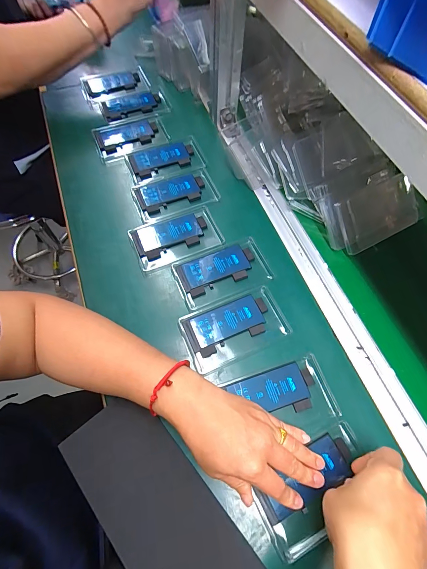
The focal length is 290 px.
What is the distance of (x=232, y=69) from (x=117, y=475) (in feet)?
1.995

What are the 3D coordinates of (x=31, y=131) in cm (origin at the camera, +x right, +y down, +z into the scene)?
(-36.9, -30.9, 59.9)

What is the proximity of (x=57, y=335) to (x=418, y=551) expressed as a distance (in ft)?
1.167

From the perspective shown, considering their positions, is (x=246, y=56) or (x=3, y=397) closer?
(x=3, y=397)

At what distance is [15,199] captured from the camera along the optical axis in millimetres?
730

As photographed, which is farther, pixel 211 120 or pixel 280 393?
pixel 211 120

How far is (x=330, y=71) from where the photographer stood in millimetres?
310

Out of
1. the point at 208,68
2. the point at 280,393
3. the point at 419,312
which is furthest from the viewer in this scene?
the point at 208,68

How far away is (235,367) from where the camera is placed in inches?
13.79

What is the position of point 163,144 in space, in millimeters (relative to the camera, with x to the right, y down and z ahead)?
(-87, -241, 512)

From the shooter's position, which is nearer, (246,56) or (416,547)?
(416,547)

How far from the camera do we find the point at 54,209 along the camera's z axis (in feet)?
2.505

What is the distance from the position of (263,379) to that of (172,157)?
15.43 inches

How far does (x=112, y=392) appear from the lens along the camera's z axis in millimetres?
302

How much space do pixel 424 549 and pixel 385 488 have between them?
4.5cm

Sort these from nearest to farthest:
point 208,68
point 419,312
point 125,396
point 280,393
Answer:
point 125,396 < point 280,393 < point 419,312 < point 208,68

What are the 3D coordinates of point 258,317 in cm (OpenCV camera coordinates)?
(6.0, 4.4, 37.8)

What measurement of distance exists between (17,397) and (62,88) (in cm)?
57.6

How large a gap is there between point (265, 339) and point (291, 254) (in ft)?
0.459

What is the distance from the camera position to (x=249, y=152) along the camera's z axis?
0.499 m

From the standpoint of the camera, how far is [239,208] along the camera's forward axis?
1.524ft

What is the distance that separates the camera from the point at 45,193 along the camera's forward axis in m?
0.712

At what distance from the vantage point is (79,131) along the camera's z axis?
23.21 inches
